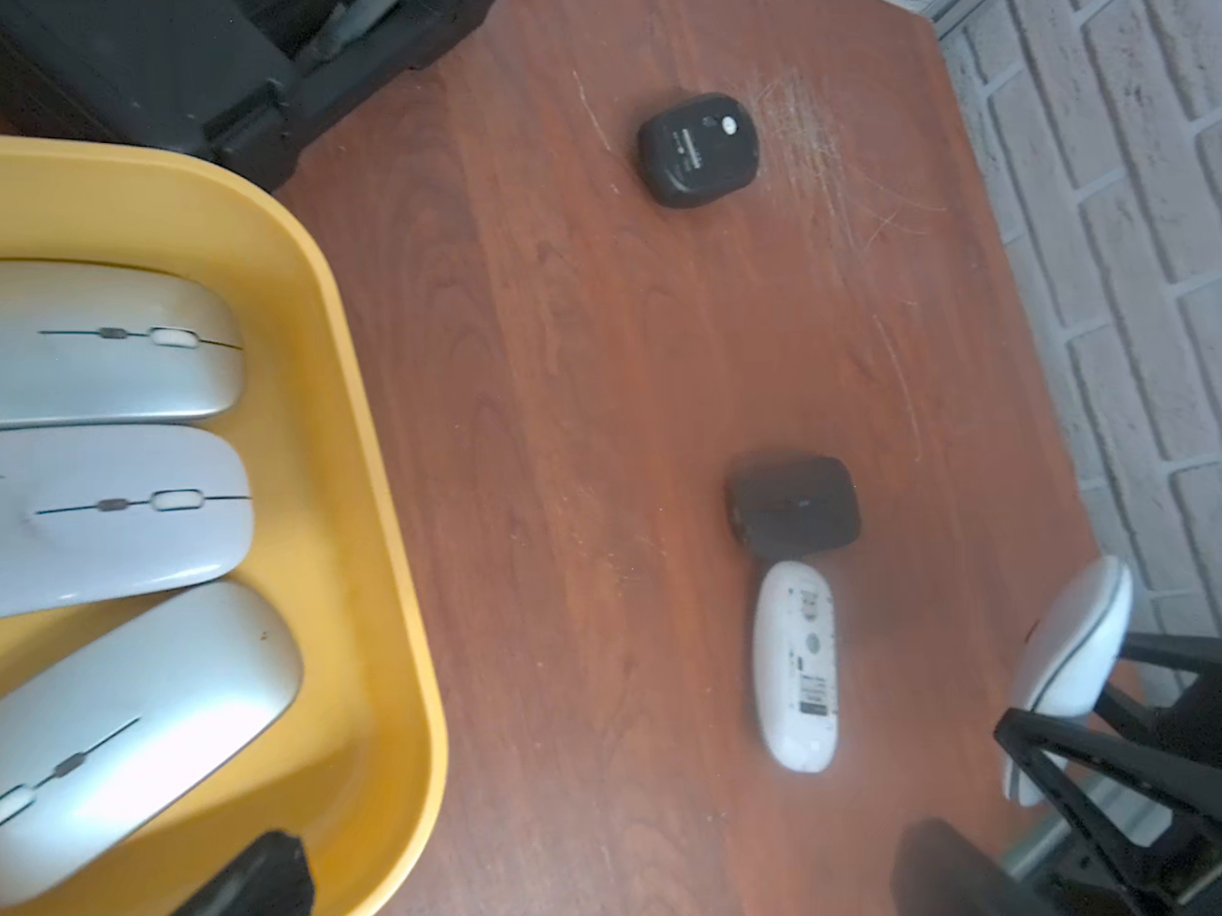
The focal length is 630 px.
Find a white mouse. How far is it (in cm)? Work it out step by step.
Pixel: (9, 522)
Opposite edges: (27, 430), (52, 607)
Apparent size = sqrt((52 - 27)^2 + (607 - 430)^2) = 179 px
Real size: about 5.6 cm
Depth = focal length * real size / apparent size = 630 * 5.6 / 179 = 19.7 cm
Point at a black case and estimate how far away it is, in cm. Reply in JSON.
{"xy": [128, 26], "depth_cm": 21.6}
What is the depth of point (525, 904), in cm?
28.3
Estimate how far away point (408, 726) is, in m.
0.23
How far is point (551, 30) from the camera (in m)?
0.40
